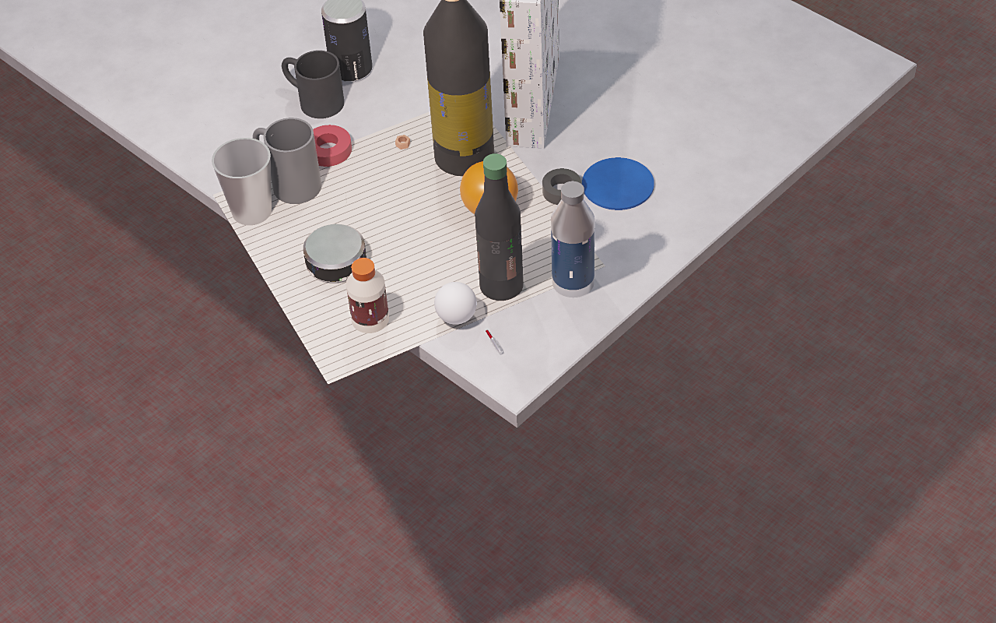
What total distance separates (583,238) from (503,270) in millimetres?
118

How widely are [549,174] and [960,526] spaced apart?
3.612 ft

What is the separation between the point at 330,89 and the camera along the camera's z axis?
260.3 centimetres

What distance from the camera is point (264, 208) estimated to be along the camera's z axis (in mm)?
2481

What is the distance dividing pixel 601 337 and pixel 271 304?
4.292ft

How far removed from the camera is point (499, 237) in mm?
2290

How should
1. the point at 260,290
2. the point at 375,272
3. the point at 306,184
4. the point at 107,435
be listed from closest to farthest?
the point at 375,272 → the point at 306,184 → the point at 107,435 → the point at 260,290

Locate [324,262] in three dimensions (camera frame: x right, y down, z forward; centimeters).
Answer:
(-23.5, -6.6, 239.4)

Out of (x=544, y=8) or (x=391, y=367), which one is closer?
(x=544, y=8)

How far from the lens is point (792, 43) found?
2711 millimetres

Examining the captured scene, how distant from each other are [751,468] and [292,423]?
0.854 m

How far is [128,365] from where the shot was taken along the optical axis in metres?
3.412

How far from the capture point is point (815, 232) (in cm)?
357.6

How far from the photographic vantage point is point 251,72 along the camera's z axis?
2.713 meters

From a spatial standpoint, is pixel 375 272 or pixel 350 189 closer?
pixel 375 272

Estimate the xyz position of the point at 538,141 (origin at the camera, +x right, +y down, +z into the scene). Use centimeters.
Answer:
(5.8, -24.8, 256.7)

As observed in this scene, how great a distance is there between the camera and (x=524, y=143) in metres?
2.574
